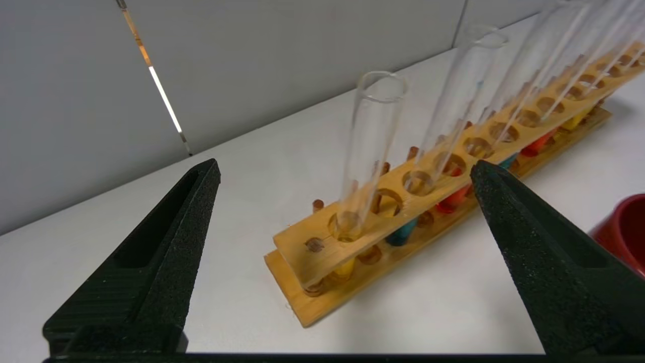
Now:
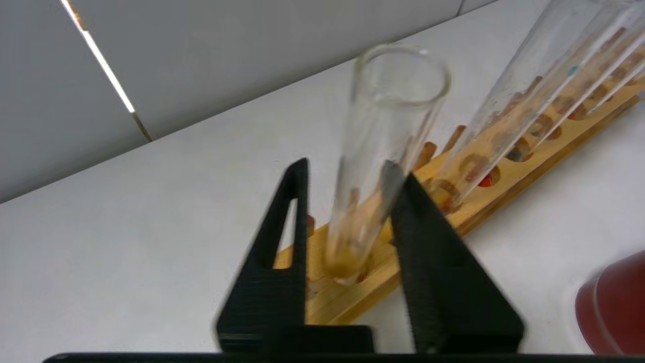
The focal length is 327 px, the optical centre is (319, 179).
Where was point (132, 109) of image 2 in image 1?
[180, 130]
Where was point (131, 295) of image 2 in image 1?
hidden
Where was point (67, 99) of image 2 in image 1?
[133, 121]
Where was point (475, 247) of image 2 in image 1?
[461, 237]
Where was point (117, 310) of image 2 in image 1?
hidden
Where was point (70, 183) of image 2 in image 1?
[129, 188]
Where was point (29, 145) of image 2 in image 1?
[102, 157]
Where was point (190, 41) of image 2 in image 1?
[226, 75]
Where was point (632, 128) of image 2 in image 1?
[606, 139]
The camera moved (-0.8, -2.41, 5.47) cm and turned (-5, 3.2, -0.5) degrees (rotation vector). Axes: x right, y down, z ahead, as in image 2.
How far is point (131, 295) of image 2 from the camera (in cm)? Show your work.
In image 1: hidden, so can't triangulate
Depth ~ 22.0 cm
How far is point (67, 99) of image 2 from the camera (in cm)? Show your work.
In image 1: (133, 121)
Lens distortion: small
Without the rotation = (133, 121) rotated by (5, -3.2, 0.5) degrees = (105, 87)
Disparity in x = 105 - 67 = 38 px
Pixels from centre = 105 - 319 = -214 px
Depth = (focal length * move right - pixels from centre * move ahead) / disparity = (327 * (-0.8) - (-214) * 5.47) / 38 = (-261.6 - (-1170.58)) / 38 = 908.98 / 38 = 23.9 cm
